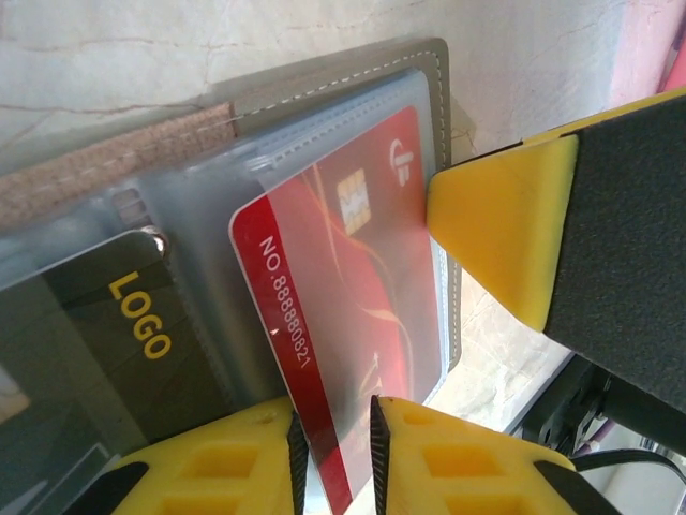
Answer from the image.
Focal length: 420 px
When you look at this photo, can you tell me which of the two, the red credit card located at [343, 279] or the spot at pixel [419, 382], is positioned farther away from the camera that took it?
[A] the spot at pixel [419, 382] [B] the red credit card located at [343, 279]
A

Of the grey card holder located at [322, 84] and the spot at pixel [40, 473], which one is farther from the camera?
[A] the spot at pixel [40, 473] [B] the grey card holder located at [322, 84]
B

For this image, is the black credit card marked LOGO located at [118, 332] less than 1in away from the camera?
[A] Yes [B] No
B

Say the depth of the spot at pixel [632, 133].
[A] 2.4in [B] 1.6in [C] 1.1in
A

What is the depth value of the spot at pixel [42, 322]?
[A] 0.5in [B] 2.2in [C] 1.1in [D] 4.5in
B

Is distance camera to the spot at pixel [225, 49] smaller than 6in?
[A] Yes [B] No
A

